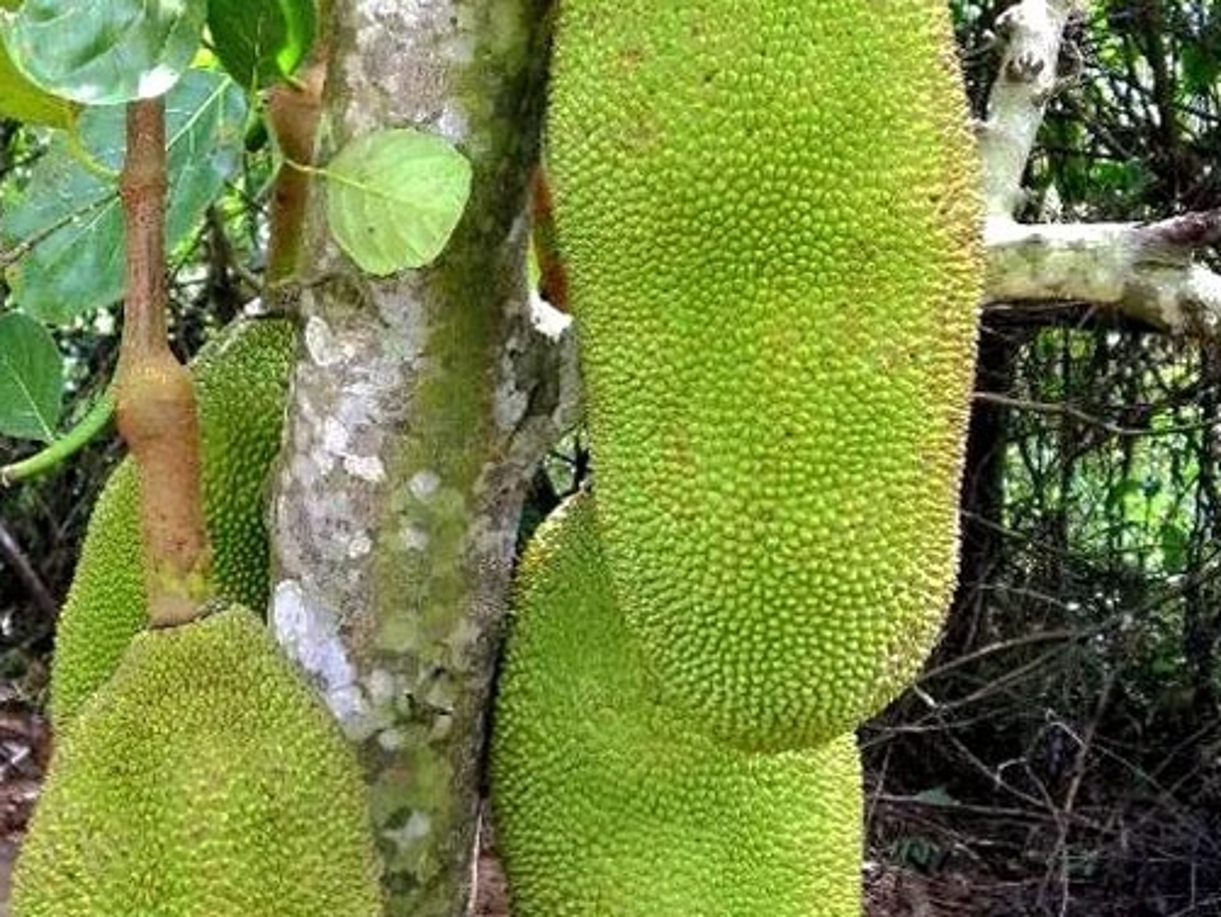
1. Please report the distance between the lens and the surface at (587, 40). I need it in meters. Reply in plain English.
1.55 m, roughly.
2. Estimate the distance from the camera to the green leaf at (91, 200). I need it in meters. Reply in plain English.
1.79 m or so.
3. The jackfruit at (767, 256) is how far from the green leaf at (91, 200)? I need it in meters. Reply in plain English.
About 0.42 m.
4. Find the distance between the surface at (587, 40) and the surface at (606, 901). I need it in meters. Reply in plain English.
About 0.44 m.
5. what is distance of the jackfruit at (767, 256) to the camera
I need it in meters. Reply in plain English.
Approximately 1.54 m.
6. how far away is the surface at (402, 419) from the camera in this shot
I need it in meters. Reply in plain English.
The surface at (402, 419) sits about 1.63 m away.
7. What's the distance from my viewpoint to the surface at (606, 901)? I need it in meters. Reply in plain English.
Maybe 1.68 m.
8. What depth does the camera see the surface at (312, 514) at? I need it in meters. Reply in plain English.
Maybe 1.65 m.
